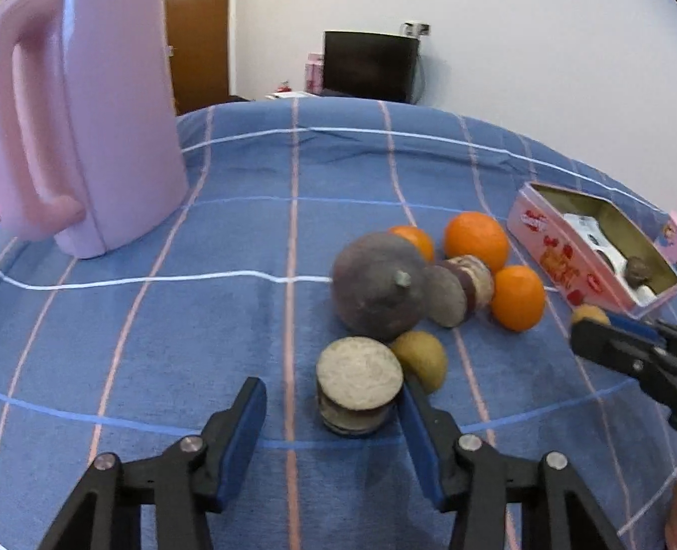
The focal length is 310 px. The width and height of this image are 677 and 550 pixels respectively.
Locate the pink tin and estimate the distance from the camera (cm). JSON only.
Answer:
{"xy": [555, 259], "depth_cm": 20.3}

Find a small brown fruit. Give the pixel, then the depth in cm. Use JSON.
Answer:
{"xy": [421, 360], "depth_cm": 12.2}

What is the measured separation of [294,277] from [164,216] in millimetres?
131

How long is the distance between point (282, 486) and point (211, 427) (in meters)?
0.041

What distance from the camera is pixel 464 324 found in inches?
6.47

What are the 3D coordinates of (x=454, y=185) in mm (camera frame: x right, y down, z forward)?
(115, -91, 281)

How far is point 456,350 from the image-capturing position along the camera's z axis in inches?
5.94

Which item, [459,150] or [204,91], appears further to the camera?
[204,91]

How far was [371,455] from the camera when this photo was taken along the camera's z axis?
0.355 feet

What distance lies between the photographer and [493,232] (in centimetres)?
18.3

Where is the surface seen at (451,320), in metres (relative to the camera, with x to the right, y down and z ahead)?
(0.060, 0.023, 0.154)

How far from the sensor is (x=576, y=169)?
0.309m

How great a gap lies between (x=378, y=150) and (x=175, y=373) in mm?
255

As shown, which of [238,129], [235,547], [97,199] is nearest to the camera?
[235,547]

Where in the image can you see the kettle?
(73, 103)

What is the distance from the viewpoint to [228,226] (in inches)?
8.21

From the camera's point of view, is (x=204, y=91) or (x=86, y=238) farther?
(x=204, y=91)

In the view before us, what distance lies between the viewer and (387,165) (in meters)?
0.279

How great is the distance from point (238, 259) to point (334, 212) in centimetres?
8.4

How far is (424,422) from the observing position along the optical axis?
3.40 inches

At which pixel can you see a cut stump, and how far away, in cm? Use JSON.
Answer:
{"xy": [359, 390], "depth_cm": 10.4}

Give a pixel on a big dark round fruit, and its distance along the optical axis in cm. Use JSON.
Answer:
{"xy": [378, 285], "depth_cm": 12.6}
